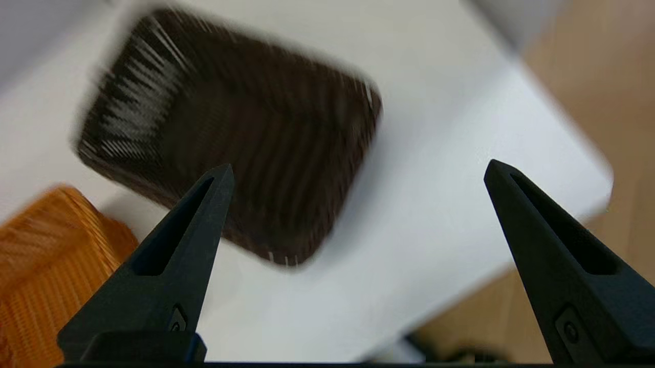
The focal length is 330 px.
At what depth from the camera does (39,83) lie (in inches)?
19.73

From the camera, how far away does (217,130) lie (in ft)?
1.440

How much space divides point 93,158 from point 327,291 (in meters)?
0.305

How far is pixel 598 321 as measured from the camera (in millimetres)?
71

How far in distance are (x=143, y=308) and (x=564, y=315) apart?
0.323 ft

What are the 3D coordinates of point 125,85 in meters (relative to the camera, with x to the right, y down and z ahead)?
(-0.239, -0.119, 0.387)

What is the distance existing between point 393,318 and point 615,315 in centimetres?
35.4

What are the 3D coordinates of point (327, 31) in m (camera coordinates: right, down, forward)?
(-0.001, -0.208, 0.444)

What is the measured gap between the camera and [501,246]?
1.268 ft

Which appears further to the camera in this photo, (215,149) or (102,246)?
(215,149)

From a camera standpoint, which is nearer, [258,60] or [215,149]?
[258,60]

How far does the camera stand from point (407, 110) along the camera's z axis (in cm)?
41.9

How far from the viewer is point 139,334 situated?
63 mm

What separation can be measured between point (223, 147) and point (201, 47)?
12.5 cm

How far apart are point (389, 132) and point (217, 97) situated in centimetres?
23.5

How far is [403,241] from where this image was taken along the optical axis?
40.3 cm

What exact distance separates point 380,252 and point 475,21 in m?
0.317

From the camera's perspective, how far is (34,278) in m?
0.459

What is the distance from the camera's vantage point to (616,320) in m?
0.067

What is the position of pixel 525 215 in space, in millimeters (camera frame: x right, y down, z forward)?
(59, 9, 98)
